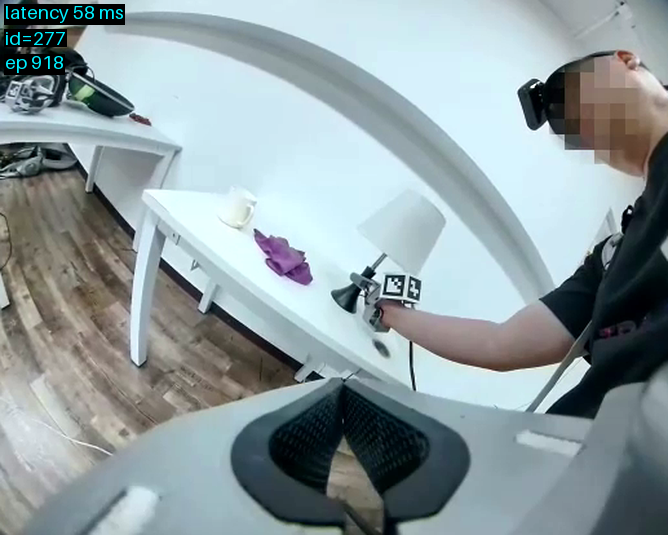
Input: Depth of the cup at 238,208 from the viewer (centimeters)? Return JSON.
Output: {"answer_cm": 48.0}
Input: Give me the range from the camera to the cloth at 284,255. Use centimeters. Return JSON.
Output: {"answer_cm": 48.9}
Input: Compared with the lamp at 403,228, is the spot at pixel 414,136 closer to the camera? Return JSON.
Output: {"answer": false}
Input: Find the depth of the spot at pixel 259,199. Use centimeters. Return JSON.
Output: {"answer_cm": 90.1}
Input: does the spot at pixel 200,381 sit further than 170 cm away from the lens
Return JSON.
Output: {"answer": false}
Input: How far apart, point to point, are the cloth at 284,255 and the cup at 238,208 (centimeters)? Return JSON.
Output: {"answer_cm": 17.6}
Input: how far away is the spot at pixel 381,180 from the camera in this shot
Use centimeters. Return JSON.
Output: {"answer_cm": 84.1}
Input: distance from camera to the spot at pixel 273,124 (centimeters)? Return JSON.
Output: {"answer_cm": 81.1}
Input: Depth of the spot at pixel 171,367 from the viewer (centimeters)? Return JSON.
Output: {"answer_cm": 67.2}
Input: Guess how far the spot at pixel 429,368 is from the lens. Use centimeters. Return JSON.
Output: {"answer_cm": 106.3}
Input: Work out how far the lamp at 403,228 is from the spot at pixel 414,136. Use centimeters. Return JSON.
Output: {"answer_cm": 64.2}
